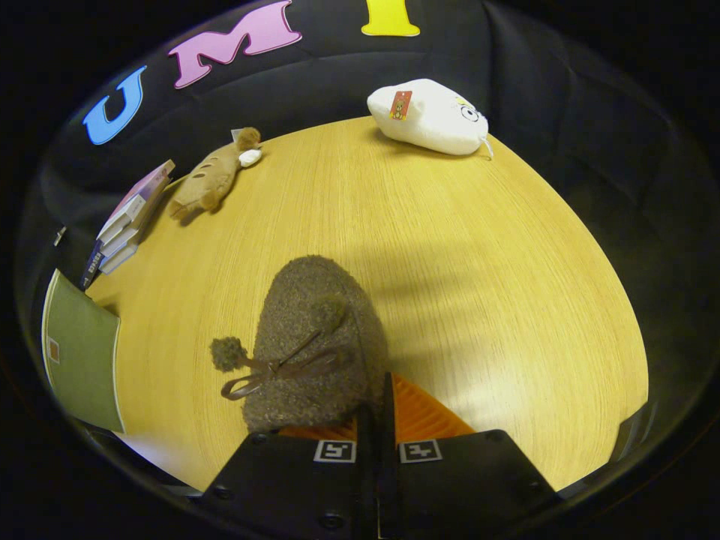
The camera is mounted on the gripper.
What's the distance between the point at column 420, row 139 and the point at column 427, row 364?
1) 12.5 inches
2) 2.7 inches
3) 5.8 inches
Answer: 1
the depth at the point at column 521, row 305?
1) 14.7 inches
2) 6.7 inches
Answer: 2
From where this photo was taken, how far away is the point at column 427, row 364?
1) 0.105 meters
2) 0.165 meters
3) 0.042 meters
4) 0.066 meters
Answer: 2
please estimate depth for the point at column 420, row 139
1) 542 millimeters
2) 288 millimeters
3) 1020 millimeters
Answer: 2
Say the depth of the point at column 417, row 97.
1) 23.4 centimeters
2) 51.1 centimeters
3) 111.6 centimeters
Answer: 1
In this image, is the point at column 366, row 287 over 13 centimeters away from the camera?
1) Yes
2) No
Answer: 1
